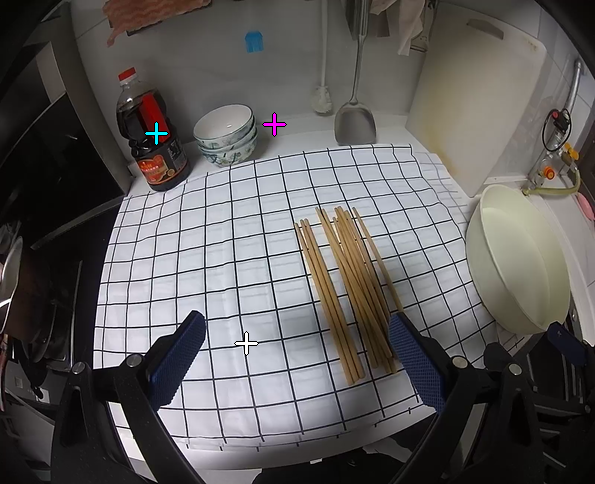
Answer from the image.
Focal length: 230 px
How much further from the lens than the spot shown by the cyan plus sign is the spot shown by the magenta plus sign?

Approximately 15.3cm.

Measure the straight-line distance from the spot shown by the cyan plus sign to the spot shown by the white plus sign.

Approximately 36.7cm.

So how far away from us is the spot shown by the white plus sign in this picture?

Approximately 25.6cm.

